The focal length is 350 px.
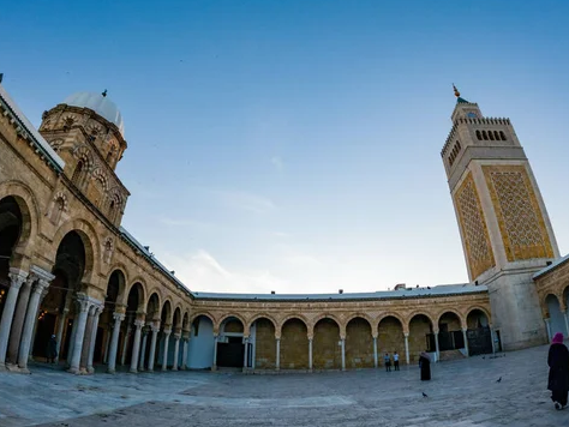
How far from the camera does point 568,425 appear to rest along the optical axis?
14.7 ft

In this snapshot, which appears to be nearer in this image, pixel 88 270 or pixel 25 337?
pixel 25 337

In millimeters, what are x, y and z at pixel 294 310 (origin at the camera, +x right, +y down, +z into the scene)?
(883, 7603, 27850)

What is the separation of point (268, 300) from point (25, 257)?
62.0 ft

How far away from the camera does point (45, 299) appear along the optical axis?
58.5ft

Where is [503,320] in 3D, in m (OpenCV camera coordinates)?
(15.90, 7.78, 24.77)

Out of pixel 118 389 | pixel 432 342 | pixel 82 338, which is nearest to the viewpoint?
pixel 118 389

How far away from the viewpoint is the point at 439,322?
91.5 ft

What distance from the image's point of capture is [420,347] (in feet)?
90.0

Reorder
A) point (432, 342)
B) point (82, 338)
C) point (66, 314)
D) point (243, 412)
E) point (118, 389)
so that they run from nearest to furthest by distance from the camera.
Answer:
point (243, 412)
point (118, 389)
point (82, 338)
point (66, 314)
point (432, 342)

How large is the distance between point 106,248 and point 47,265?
328 cm

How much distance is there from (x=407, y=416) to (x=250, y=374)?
19.9 m

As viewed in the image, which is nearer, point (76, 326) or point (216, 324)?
point (76, 326)

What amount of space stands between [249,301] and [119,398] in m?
19.1

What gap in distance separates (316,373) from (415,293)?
10.4 m

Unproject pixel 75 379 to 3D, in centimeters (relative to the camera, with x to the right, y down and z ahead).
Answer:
(-651, 520, 1149)

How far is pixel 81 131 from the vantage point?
15801 millimetres

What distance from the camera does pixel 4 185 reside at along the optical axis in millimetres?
10116

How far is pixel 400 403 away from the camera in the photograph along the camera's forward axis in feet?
27.7

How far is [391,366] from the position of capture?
2562 centimetres

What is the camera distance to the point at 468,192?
31.2 m

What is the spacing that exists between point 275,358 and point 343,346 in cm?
540

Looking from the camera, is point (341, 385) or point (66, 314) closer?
point (341, 385)
